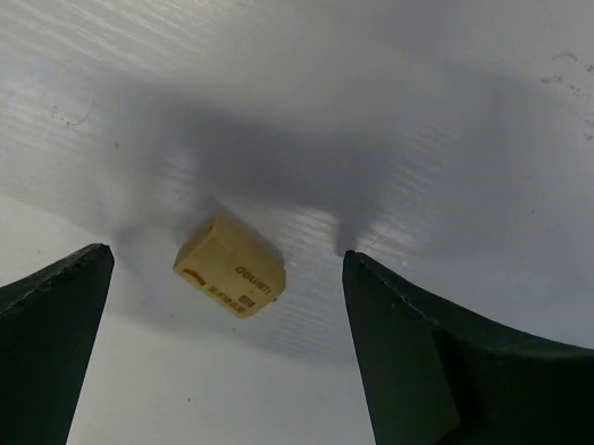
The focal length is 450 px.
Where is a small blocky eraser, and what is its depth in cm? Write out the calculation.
Location: (223, 261)
Edge pixels: (190, 238), (275, 299)
Size in pixels = √((275 − 190)² + (299 − 238)²) = 105 px
Real size ≈ 3.5 cm
Distance from the camera = focal length × real size ÷ size in pixels = 450 × 3.5 ÷ 105 = 15.0 cm
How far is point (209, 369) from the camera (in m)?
0.188
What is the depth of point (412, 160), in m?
0.135
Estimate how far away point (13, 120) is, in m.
0.137
